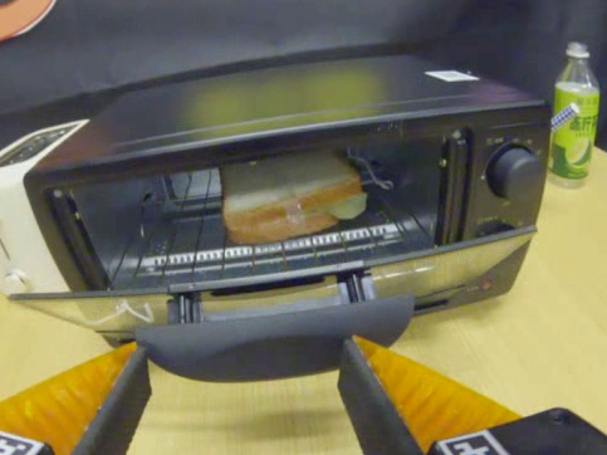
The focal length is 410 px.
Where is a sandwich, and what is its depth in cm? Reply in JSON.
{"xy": [293, 197], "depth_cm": 31.9}
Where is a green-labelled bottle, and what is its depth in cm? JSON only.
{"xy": [581, 123], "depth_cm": 33.9}
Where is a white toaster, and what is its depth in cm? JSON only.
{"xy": [5, 214], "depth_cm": 32.1}
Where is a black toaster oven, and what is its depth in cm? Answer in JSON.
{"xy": [312, 107], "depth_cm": 24.2}
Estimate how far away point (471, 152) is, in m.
0.207
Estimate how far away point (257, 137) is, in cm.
20.7
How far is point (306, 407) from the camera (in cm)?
23.2
